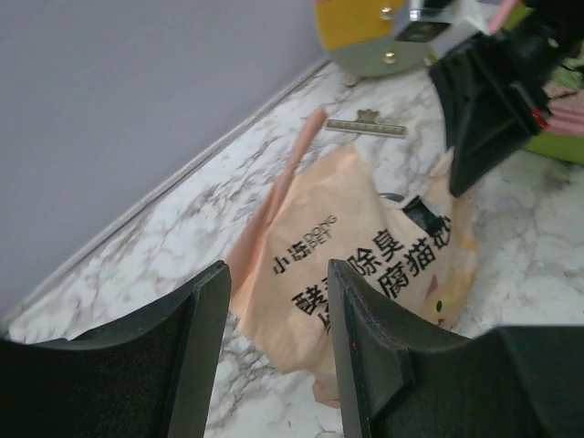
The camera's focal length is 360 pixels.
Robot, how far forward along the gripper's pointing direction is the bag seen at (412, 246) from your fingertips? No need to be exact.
0.09 m

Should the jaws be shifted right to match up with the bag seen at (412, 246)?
Yep

